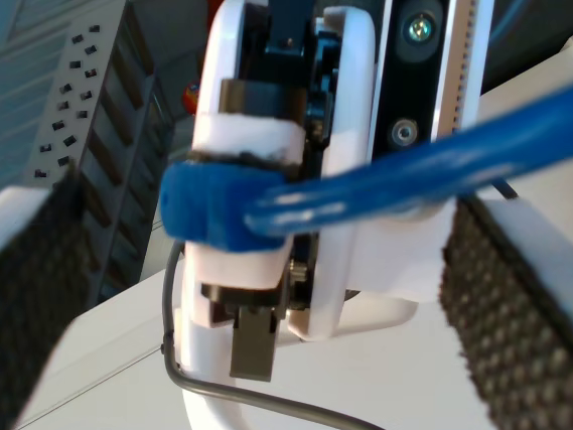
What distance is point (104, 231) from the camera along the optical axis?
3.741 m

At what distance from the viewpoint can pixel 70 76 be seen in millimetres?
3250

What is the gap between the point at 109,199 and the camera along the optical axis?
3.775 metres

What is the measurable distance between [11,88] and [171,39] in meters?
1.124

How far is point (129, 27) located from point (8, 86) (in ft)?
2.503

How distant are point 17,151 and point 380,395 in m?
2.794

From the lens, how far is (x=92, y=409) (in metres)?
1.116

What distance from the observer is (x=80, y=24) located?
331.5cm

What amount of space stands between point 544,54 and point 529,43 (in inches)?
7.79

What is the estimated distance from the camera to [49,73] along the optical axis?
3.286 m

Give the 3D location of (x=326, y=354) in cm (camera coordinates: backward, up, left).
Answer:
(-105.9, -24.0, -6.9)

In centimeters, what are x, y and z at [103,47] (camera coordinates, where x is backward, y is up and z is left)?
(-330.5, 90.2, 98.8)

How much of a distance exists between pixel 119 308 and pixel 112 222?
262.2 cm

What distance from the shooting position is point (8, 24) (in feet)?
10.707

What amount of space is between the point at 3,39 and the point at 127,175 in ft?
3.591

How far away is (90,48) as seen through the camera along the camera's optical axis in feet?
10.812

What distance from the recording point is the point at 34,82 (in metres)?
3.273

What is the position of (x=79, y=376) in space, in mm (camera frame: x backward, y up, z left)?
(-1162, -303, 390)
